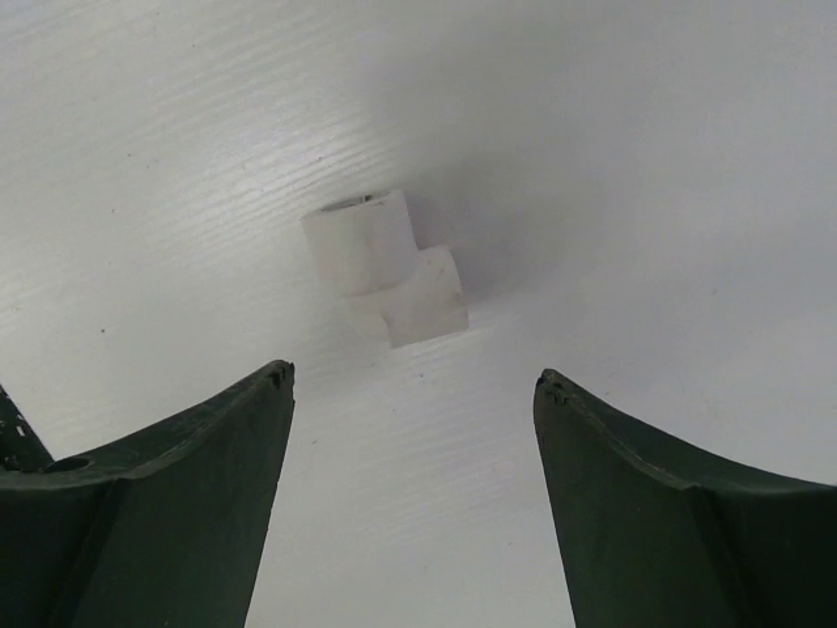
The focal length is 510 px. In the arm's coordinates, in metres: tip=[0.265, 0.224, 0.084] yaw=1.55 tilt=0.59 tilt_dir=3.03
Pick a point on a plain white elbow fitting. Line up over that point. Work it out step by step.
Plain white elbow fitting: at (399, 291)
Going straight down, the gripper lands at: (405, 331)
Error right in the picture: about -0.002 m
Error up in the picture: about 0.016 m
Picture right, in the arm's axes = (cos(yaw), sin(yaw)) = (cos(1.55), sin(1.55)) = (0.021, 1.000)
Picture up, in the arm's axes = (-sin(yaw), cos(yaw)) = (-1.000, 0.021)
Move = error right * picture right + error up * picture up = -0.002 * (0.021, 1.000) + 0.016 * (-1.000, 0.021) = (-0.016, -0.002) m
Goal = tip + move = (0.265, 0.224) + (-0.016, -0.002) = (0.249, 0.222) m
Length of the move = sqrt((-0.016)^2 + (-0.002)^2) = 0.016 m
Already lined up (within 0.02 m)? 0.016 < 0.02, so yes
